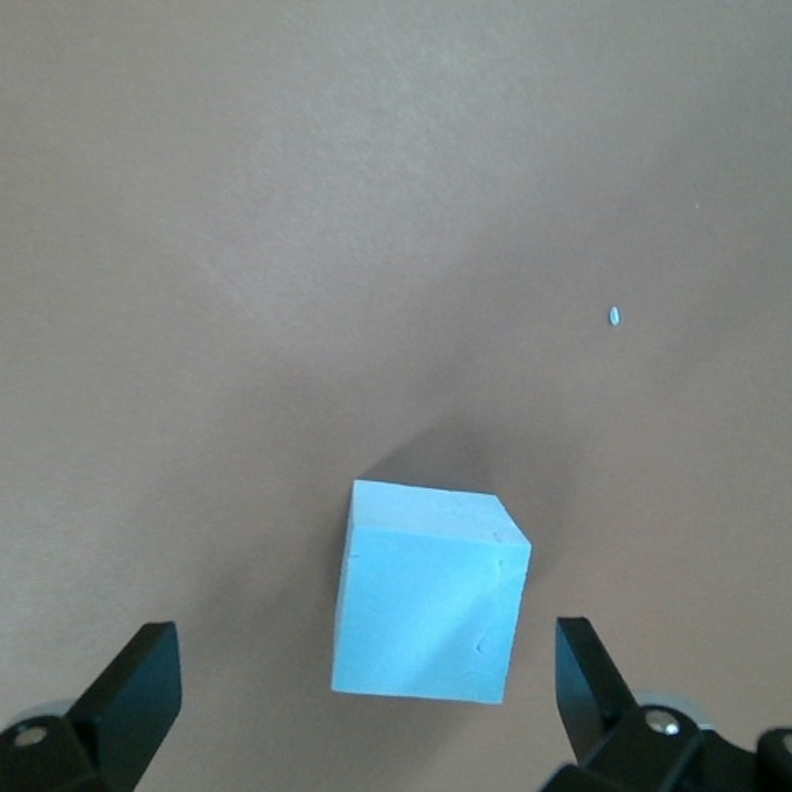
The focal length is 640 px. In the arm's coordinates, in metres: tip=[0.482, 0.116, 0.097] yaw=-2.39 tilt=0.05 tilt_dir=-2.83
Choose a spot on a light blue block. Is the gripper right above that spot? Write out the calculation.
Light blue block: at (433, 573)
Spot straight below the gripper: (369, 560)
Error right in the image ≈ 0.021 m
Error up in the image ≈ -0.006 m
Image right, in the arm's axes = (cos(yaw), sin(yaw)) = (cos(-2.39), sin(-2.39)) = (-0.731, -0.683)
Image up, in the arm's axes = (-sin(yaw), cos(yaw)) = (0.683, -0.731)
Move = error right × image right + error up × image up = 0.021 × (-0.731, -0.683) + (-0.006) × (0.683, -0.731) = (-0.019, -0.010) m
Target = tip + move = (0.482, 0.116) + (-0.019, -0.010) = (0.463, 0.106) m
Length of the move = √((-0.019)² + (-0.010)²) = 0.021 m
Lined up (within 0.02 m)? 0.021 ≥ 0.02, so no
